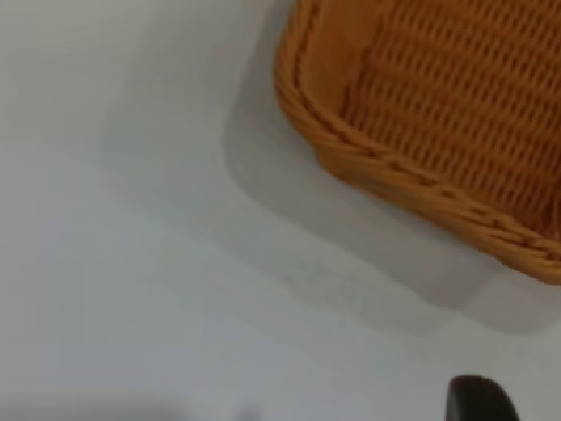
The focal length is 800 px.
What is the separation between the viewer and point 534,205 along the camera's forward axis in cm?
41.1

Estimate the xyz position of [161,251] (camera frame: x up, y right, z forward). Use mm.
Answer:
(-19, -56, 379)

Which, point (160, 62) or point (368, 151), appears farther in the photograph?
point (160, 62)

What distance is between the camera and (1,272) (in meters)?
0.364

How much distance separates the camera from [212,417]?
14.34 inches

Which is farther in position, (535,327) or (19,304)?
(535,327)

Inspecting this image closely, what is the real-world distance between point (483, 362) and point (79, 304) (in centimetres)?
19.7

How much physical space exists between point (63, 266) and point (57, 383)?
0.172 feet

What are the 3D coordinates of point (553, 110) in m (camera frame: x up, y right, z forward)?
(0.053, 0.145, 0.427)

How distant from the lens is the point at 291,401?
373mm

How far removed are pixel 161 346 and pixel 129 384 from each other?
22 millimetres

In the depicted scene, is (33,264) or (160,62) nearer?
(33,264)

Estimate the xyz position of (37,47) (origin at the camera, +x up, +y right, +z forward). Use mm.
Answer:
(77, -116, 394)

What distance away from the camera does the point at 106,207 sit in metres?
0.380

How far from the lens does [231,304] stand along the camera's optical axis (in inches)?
14.92

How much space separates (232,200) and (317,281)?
0.189 ft

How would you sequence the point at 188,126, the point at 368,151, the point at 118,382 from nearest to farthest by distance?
the point at 368,151 < the point at 118,382 < the point at 188,126

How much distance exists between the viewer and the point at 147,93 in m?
0.398

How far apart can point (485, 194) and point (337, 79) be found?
9.7cm

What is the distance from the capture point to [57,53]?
395 mm

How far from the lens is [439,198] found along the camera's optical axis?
1.011ft

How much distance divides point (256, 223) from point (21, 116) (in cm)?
12.0

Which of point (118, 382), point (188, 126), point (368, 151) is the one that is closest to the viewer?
point (368, 151)
